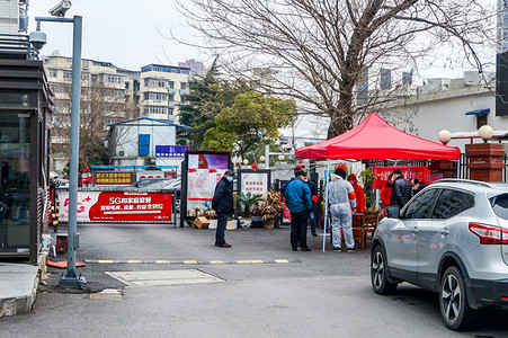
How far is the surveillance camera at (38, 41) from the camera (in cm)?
964.1
